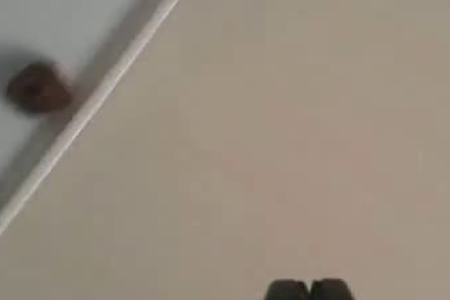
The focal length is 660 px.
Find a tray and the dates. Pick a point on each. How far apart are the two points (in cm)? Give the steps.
Tray: pixel (141, 16), depth ≈ 35.3 cm
Dates: pixel (38, 87), depth ≈ 32.4 cm
Gap in the image plane ≈ 5.9 cm
Depth gap = 35.3 - 32.4 = 2.9 cm
Straight-line distance = √(gap in the image plane² + depth gap²) = √(5.9² + 2.9²) = 6.6 cm
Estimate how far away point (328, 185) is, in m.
0.35
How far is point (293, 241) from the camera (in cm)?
34.2
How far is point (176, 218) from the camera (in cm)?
33.7
